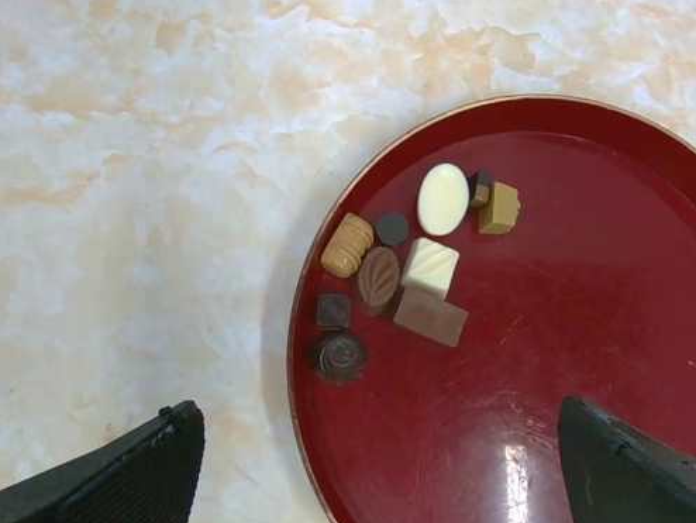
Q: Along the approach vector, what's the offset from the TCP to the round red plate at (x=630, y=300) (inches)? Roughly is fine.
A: 7
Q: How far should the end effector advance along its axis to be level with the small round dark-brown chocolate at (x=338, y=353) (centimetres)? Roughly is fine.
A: 11
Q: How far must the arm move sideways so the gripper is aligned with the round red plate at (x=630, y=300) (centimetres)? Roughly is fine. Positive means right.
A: +15
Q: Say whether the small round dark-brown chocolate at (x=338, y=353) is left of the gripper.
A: yes
